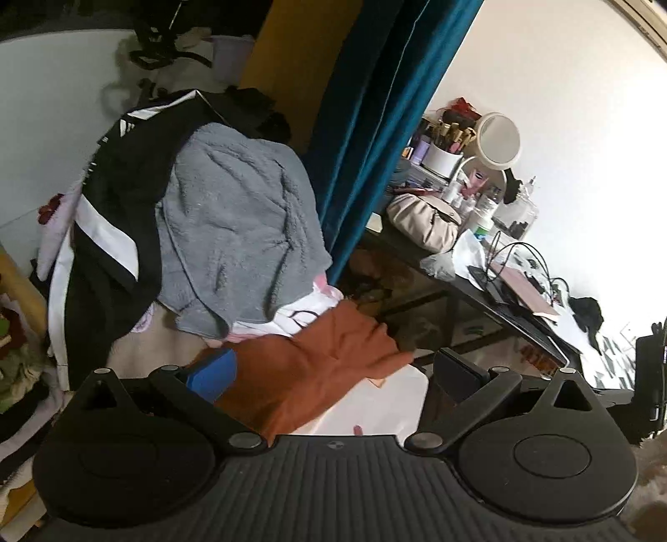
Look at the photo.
Q1. What's the depth to point (540, 79), in centimeters? Digits only.
A1. 84.6

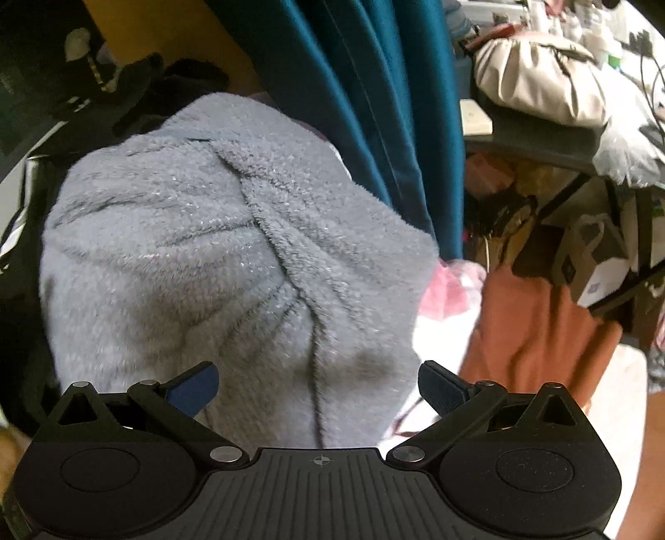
Q2. What's the depth to point (121, 191), in centimeters? Digits only.
A2. 20.6

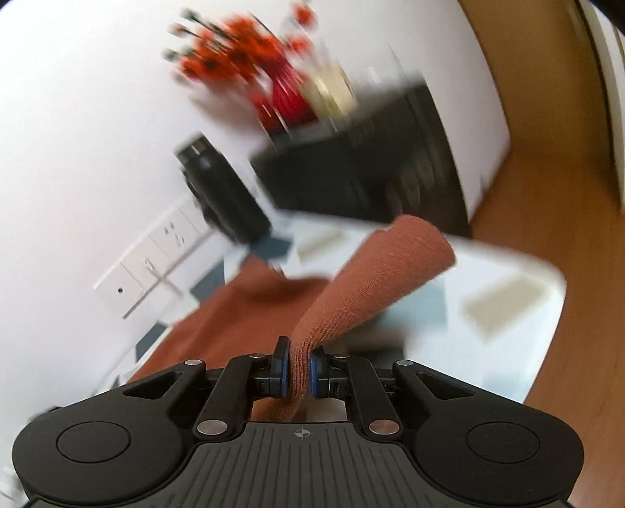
Q3. What's the depth to point (509, 179), in centimeters? Digits only.
A3. 137.2

